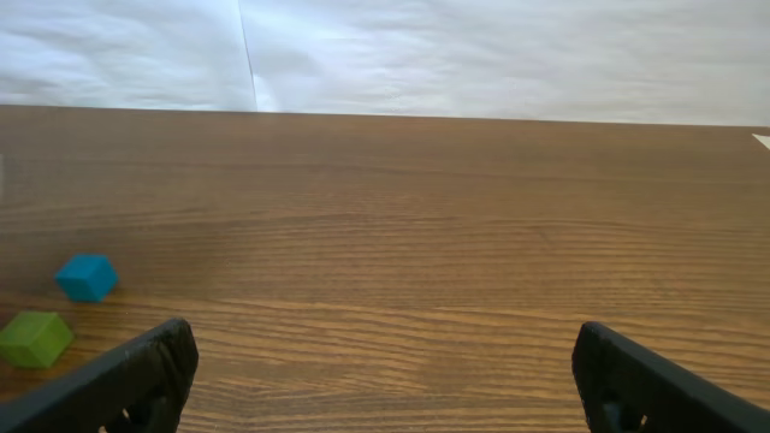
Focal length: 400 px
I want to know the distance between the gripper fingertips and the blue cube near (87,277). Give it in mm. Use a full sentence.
From the fingertips, the distance to the blue cube near (87,277) comes to 306 millimetres.
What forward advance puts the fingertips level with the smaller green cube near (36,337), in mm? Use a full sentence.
In the gripper's forward direction, the gap from the tips to the smaller green cube near (36,337) measures 113 millimetres.
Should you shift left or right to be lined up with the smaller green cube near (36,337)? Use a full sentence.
To reach the smaller green cube near (36,337), the hand has to go left.
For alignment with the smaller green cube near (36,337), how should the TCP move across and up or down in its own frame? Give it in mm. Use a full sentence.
It's 231 millimetres to the left and 116 millimetres down in the gripper's frame.
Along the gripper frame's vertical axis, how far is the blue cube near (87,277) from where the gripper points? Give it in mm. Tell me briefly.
You'd move 108 millimetres down.
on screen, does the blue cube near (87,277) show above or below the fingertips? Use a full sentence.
The blue cube near (87,277) appears above the fingertips in the frame.
